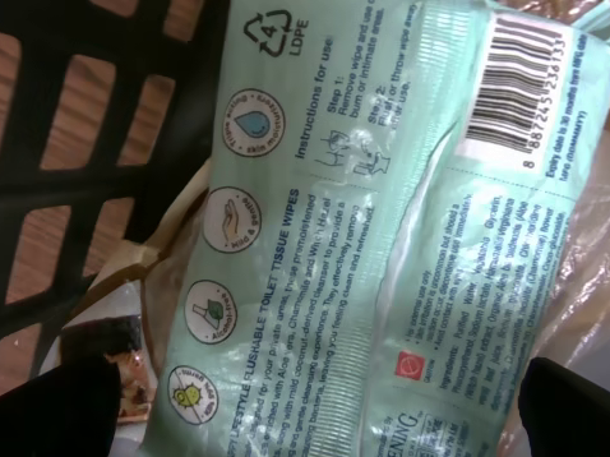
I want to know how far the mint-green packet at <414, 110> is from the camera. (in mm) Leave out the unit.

75

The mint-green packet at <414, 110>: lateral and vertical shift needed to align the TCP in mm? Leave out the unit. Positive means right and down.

[19, -59]

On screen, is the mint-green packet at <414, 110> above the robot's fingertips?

yes

